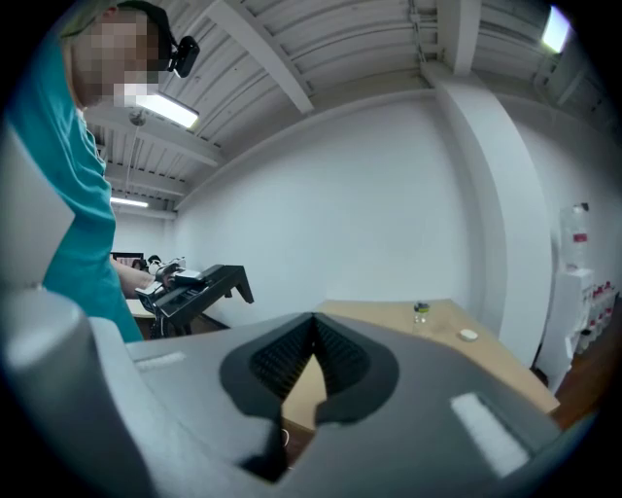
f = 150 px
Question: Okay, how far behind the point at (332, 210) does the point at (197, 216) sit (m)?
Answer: Around 1.13 m.

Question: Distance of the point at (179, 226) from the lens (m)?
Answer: Around 2.84 m.

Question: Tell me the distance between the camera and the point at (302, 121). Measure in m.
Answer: Around 1.24 m.

